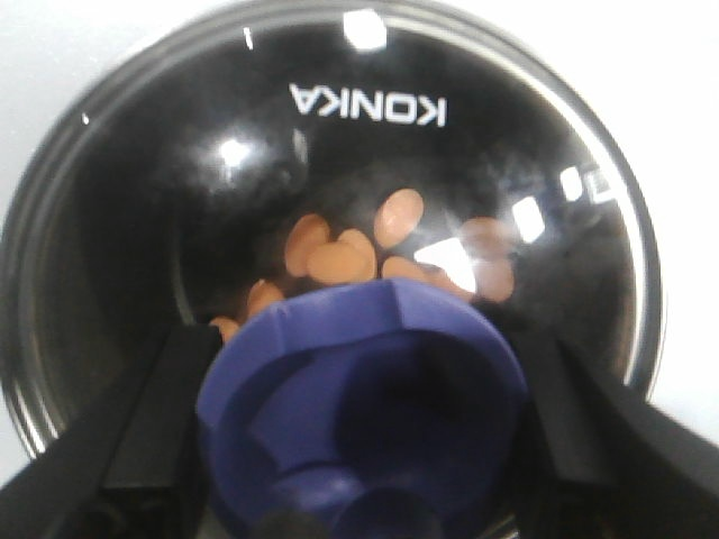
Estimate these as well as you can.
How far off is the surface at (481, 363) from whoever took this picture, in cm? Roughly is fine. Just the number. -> 9
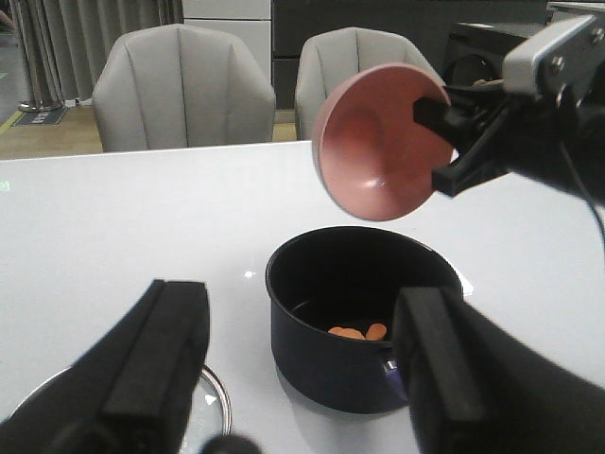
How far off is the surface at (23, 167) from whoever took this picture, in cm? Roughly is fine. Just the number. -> 80
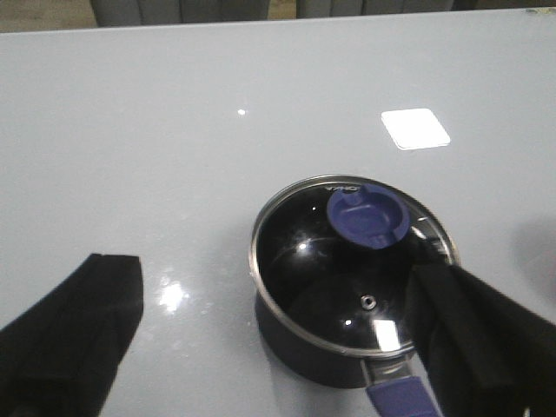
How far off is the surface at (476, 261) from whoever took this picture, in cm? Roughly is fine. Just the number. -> 46
